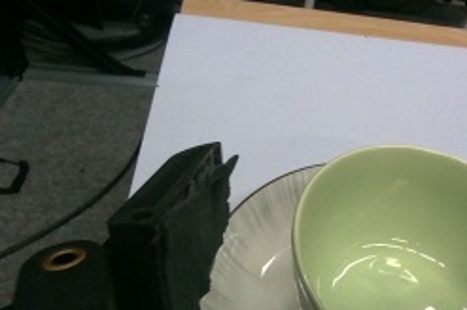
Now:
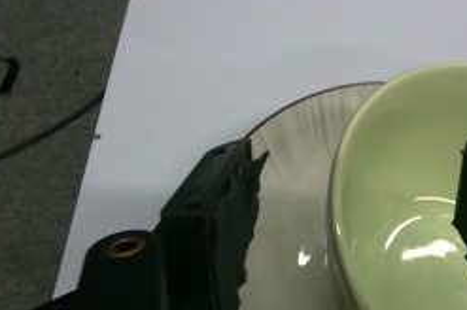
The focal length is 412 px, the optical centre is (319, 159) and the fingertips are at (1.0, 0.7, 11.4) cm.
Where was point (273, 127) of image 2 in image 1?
[259, 198]
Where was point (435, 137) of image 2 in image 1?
[387, 191]
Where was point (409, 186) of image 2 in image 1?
[362, 234]
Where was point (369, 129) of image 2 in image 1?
[331, 177]
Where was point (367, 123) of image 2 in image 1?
[330, 173]
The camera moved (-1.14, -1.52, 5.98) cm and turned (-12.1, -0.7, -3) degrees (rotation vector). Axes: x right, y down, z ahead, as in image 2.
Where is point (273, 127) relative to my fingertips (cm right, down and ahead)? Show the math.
Same point in image 1: (259, 198)
Lens distortion: small
Corrected for the turn = (259, 198) rotated by (12.1, 0.7, 3) degrees = (264, 108)
Shift in y = 108 - 127 = -19 px
Pixels from centre = 108 - 159 = -51 px
Depth = (focal length · move down - pixels from centre · move ahead) / shift = (412 · (-1.52) - (-51) · 5.98) / (-19) = (-626.24 - (-304.98)) / (-19) = -321.26 / (-19) = 16.9 cm
Right of the camera = (x - centre x) · depth / focal length = (273 - 319) · 16.9 / 412 = -1.9 cm
Down from the camera = (y - centre y) · depth / focal length = (127 - 159) · 16.9 / 412 = -1.3 cm
Offset = (right, down, depth) - fingertips = (-1.9, -1.3, 16.9) - (1.0, 0.7, 11.4) = (-2.9, -2.0, 5.5) cm
If I closed now, would that point be between the fingertips? no
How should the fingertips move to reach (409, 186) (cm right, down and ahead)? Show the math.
Same point in image 1: (362, 234)
Lens distortion: small
Corrected for the turn = (362, 234) rotated by (12.1, 0.7, 3) degrees = (365, 148)
Shift in x = 365 - 409 = -44 px
Pixels from centre = 365 - 319 = 46 px
Depth = (focal length · move right - pixels from centre · move ahead) / shift = (412 · (-1.14) - 46 · 5.98) / (-44) = (-469.68 - 275.08) / (-44) = -744.76 / (-44) = 16.9 cm
Right of the camera = (x - centre x) · depth / focal length = (409 - 319) · 16.9 / 412 = 3.7 cm
Down from the camera = (y - centre y) · depth / focal length = (186 - 159) · 16.9 / 412 = 1.1 cm
Offset = (right, down, depth) - fingertips = (3.7, 1.1, 16.9) - (1.0, 0.7, 11.4) = (2.7, 0.4, 5.5) cm
If I closed now, would that point be between the fingertips? no
